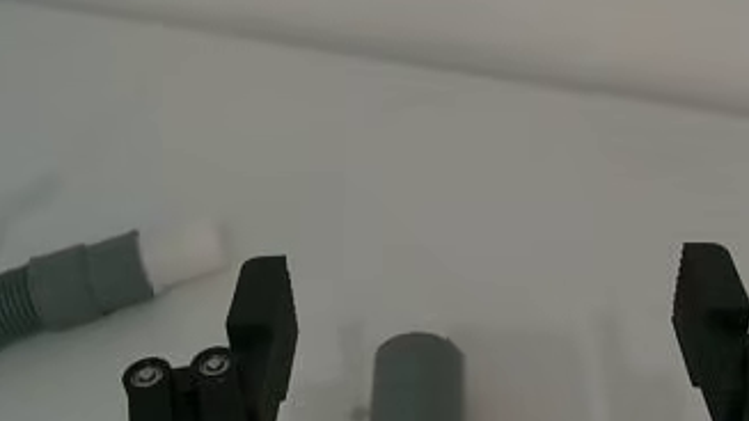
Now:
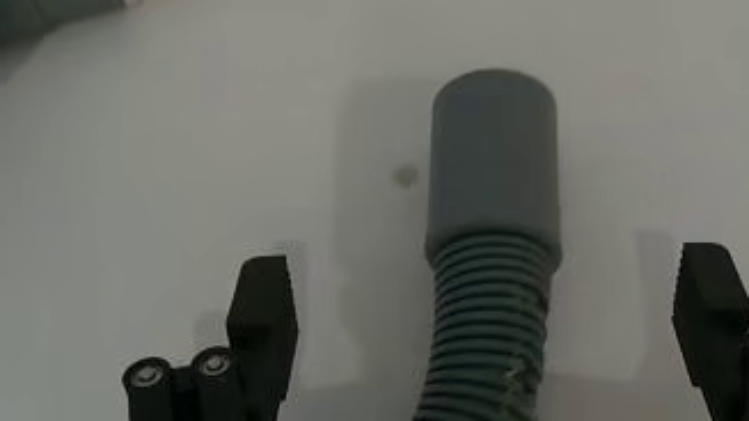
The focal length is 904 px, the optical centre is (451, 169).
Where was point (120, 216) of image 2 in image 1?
out of view
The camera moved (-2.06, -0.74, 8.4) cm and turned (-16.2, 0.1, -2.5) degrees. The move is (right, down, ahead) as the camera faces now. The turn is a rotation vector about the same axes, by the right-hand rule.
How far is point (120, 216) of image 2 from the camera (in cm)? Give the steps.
Match in image 1: out of view, so can't triangulate
Depth ≈ 20.3 cm
